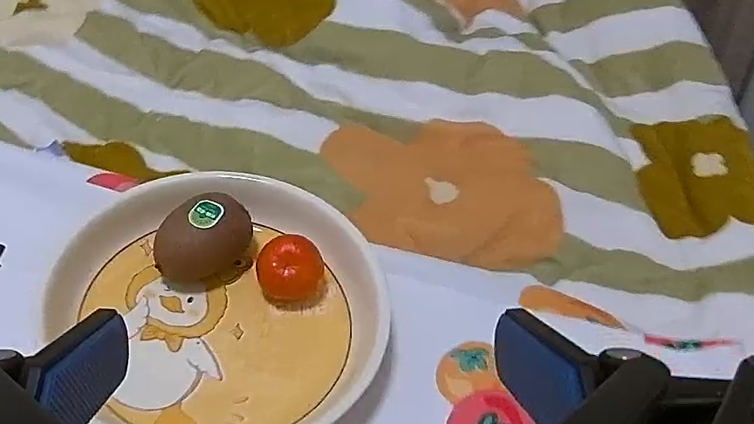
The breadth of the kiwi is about 0.06 meters.
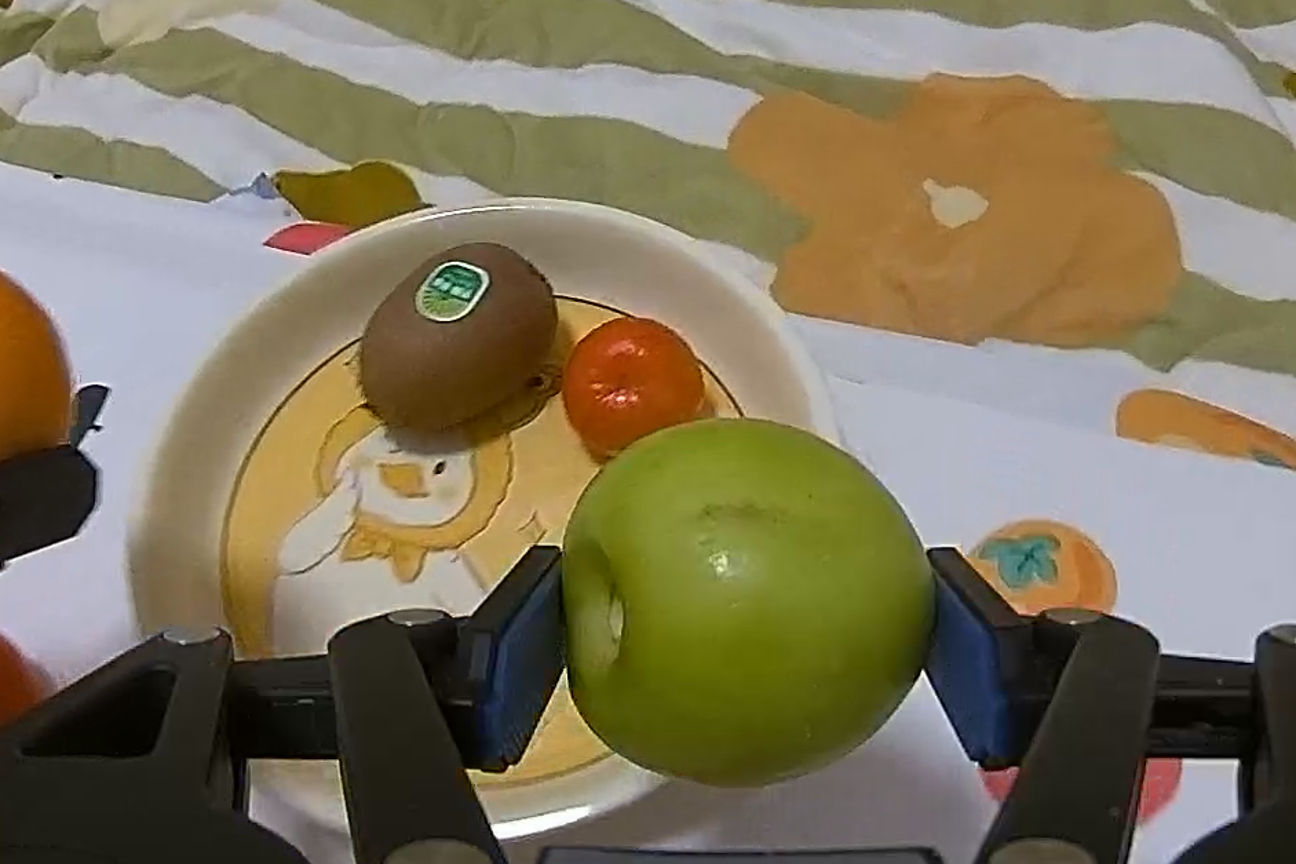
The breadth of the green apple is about 0.04 meters.
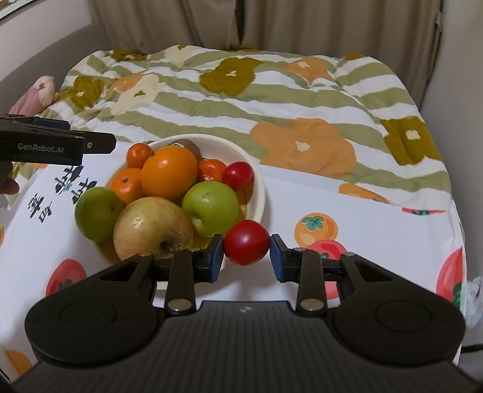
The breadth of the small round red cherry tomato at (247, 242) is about 0.03 meters.
